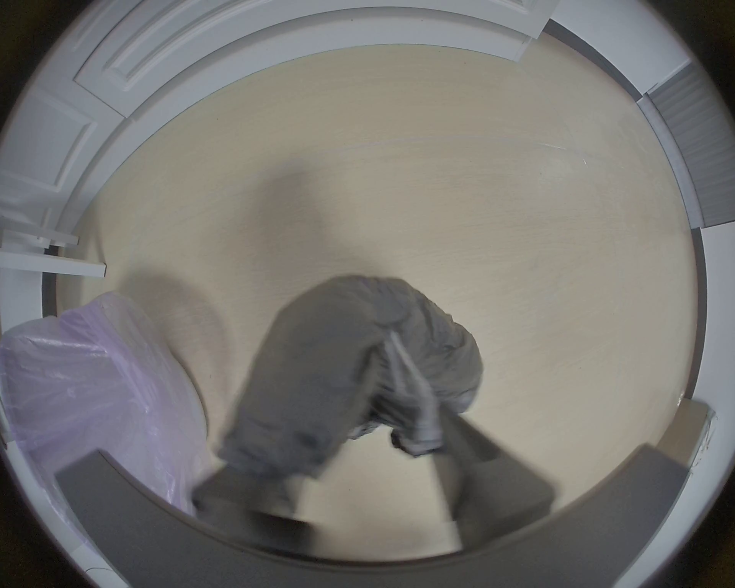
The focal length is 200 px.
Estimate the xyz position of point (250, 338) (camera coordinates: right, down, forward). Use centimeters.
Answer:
(-12.9, 4.9, 19.6)

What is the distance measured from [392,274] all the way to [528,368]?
20.3 cm

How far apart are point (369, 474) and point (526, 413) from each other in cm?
21.5

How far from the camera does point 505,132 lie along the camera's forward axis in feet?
0.635

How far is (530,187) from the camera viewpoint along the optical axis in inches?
7.58

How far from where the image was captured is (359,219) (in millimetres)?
194

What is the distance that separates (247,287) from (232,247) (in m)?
0.051

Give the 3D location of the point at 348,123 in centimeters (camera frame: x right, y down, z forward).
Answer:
(-2.3, -20.9, 19.6)

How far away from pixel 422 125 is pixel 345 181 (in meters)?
0.126

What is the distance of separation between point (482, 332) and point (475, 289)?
4.7 cm

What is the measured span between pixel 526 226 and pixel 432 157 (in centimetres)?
13.8

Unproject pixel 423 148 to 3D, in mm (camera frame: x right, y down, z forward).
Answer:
(65, -169, 194)

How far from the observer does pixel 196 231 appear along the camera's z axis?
0.652ft

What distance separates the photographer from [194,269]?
0.199 meters

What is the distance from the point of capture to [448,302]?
19.2 cm

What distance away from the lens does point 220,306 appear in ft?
0.648

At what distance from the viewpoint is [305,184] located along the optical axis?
19.6 centimetres

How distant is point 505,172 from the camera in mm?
193
